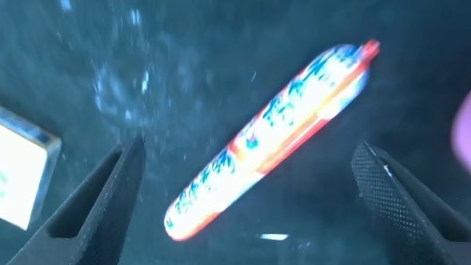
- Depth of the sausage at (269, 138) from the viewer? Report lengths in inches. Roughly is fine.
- Approx. 6 in
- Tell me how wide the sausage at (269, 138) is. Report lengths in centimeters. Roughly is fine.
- Approx. 3 cm
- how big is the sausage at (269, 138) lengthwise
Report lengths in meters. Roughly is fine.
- Approx. 0.17 m
